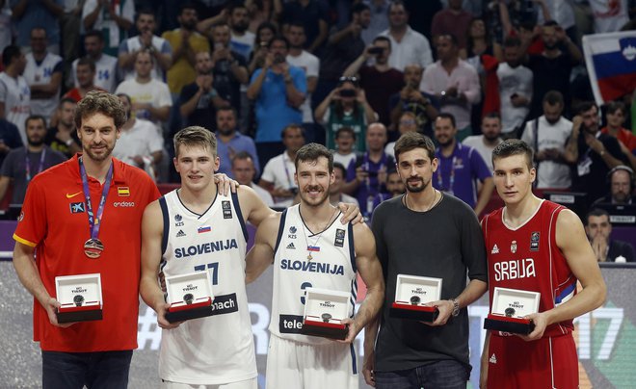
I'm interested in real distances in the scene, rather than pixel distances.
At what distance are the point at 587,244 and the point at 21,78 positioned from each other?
9680mm

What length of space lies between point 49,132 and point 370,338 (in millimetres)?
7314

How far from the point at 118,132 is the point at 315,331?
66.7 inches

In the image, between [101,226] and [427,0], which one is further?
[427,0]

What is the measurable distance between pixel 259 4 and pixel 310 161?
8823 millimetres

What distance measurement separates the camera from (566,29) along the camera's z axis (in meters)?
14.7

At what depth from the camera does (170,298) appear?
5969 millimetres

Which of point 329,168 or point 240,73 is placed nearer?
point 329,168

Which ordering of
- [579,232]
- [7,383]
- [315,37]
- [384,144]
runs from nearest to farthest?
[579,232] < [7,383] < [384,144] < [315,37]

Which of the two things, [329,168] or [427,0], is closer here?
[329,168]

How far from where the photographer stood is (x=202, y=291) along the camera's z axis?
19.6 feet

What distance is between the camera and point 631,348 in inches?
303

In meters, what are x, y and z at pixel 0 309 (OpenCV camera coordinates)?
(-2.45, 0.89, 7.88)

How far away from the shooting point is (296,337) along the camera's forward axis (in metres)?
6.29

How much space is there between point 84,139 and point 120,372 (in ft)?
4.68

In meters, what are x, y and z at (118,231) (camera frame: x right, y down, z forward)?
(-1.20, 0.22, 6.11)

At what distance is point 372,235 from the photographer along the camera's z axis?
6395 mm

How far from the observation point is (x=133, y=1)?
48.3 feet

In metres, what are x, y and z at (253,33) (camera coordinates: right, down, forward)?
(-0.91, -2.30, 14.51)

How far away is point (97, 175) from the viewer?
6.20 metres

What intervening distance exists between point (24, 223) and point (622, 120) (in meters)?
8.87

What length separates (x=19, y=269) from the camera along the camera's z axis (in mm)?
6125

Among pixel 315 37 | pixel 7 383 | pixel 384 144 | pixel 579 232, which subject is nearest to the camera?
pixel 579 232
